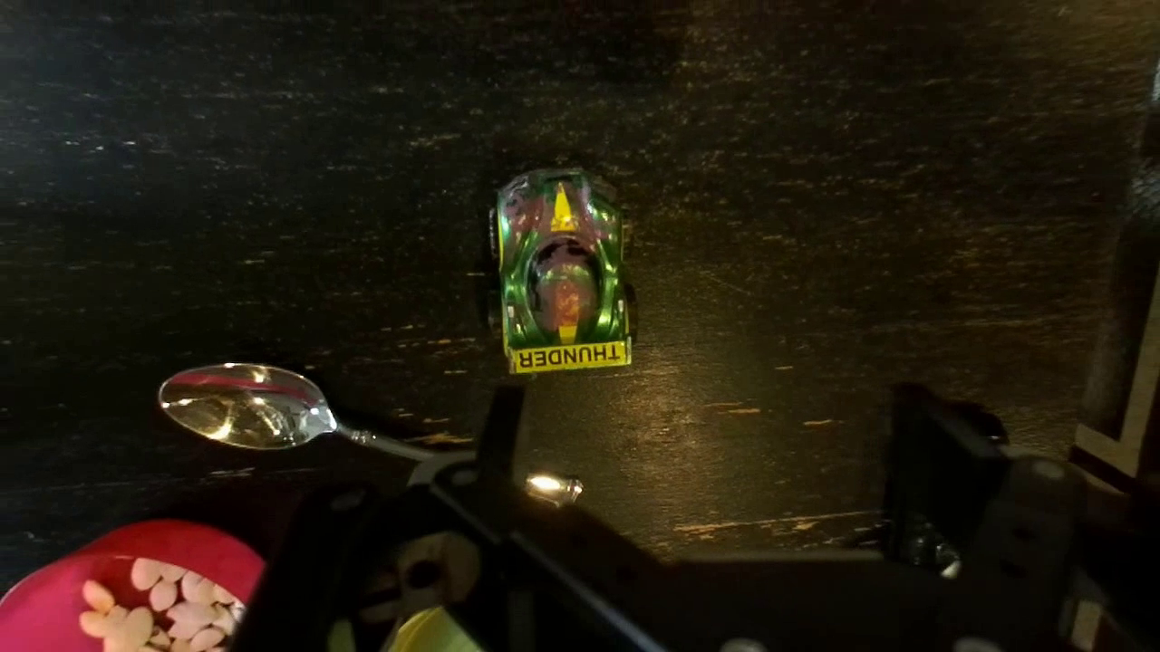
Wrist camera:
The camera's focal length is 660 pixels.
Operator: What does the toy car at (x=565, y=302) measure lengthwise?
Robot: approximately 8.4 centimetres
Operator: Give me the width of the toy car at (x=565, y=302), please.
Robot: approximately 5.1 centimetres
Operator: Can you tell how far the toy car at (x=565, y=302) is from the camera?
Robot: approximately 26.2 centimetres
